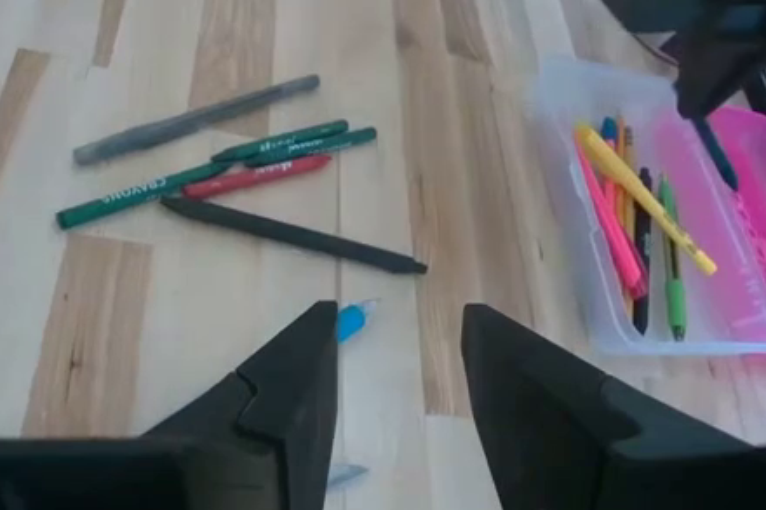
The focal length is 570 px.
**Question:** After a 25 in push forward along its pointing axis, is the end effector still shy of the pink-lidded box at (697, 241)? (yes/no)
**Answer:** No

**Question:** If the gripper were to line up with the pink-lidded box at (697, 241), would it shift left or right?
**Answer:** Right, judging by the image.

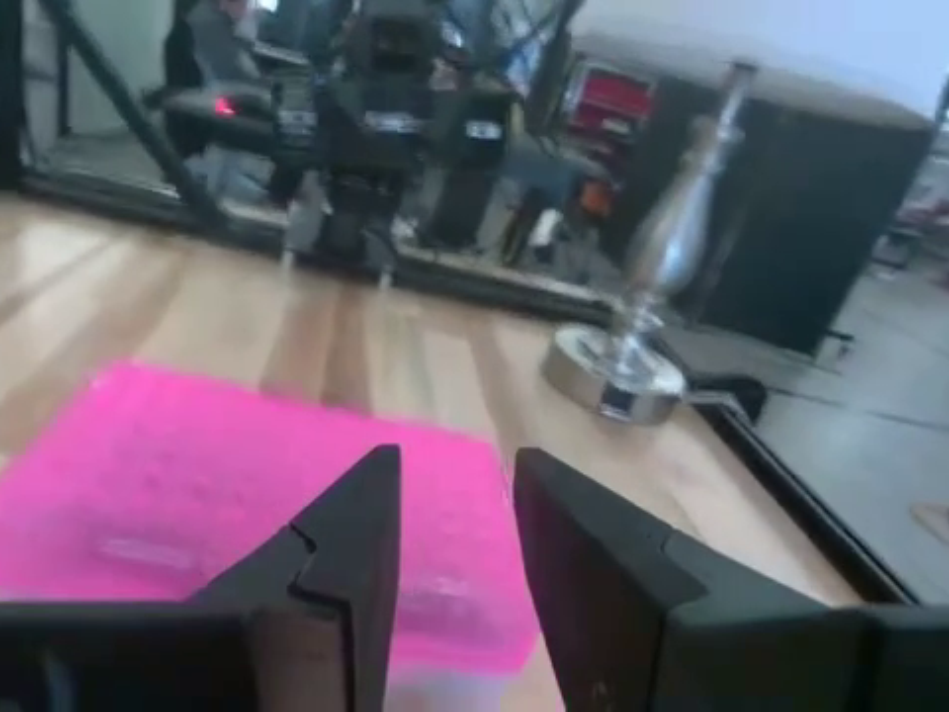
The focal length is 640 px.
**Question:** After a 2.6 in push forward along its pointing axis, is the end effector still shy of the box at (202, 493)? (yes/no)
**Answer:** Yes

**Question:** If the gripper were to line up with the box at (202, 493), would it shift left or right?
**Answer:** Left, judging by the image.

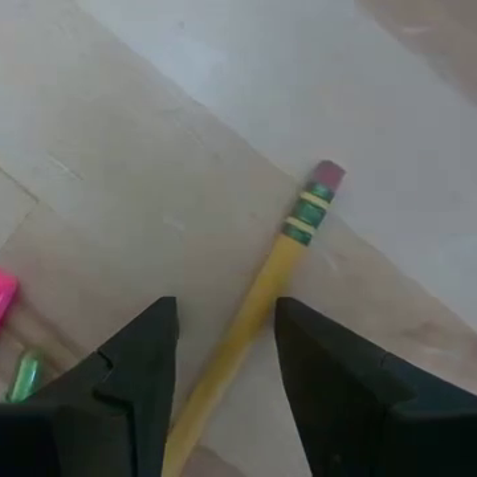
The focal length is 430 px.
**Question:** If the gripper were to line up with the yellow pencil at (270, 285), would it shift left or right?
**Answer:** Right, judging by the image.

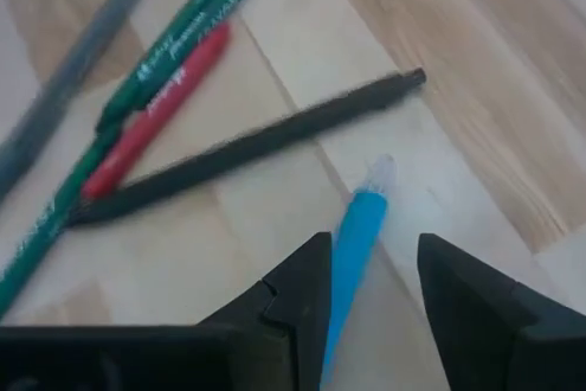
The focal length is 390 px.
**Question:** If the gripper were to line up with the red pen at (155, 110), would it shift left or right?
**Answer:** Left, judging by the image.

